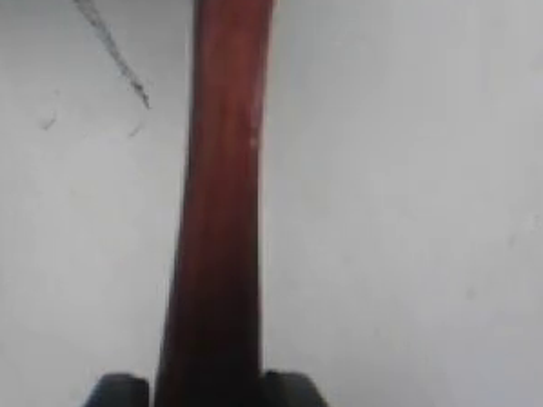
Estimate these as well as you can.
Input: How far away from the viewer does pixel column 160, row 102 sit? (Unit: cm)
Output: Roughly 21.0 cm from the viewpoint.
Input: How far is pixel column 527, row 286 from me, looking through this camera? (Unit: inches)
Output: 12.1 in.
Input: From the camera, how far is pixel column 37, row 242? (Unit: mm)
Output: It's roughly 209 mm from the lens.
